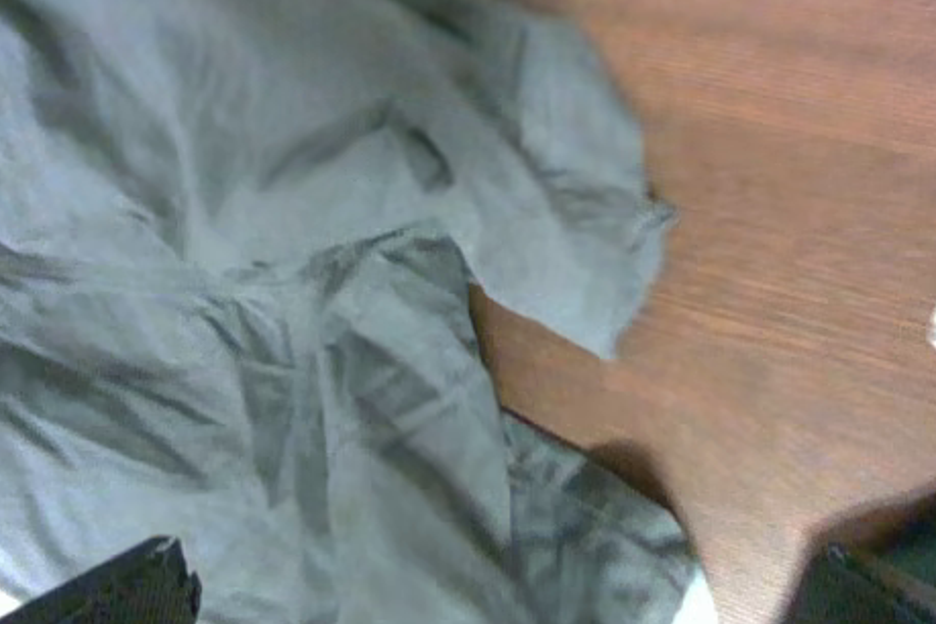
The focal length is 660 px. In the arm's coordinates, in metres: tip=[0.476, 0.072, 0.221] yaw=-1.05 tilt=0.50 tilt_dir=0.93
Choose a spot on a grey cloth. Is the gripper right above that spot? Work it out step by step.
Grey cloth: at (241, 151)
Where the gripper would land: (600, 418)
Gap right in the image ≈ -0.175 m
Gap up in the image ≈ 0.131 m
Image right, in the arm's axes = (cos(yaw), sin(yaw)) = (cos(-1.05), sin(-1.05)) = (0.498, -0.867)
Image up, in the arm's axes = (-sin(yaw), cos(yaw)) = (0.867, 0.498)
Move = gap right * image right + gap up * image up = -0.175 * (0.498, -0.867) + 0.131 * (0.867, 0.498) = (0.026, 0.217) m
Target = tip + move = (0.476, 0.072) + (0.026, 0.217) = (0.502, 0.289) m
Distance to move = sqrt(0.026^2 + 0.217^2) = 0.219 m
Lined up (within 0.02 m)? 0.219 >= 0.02, so no
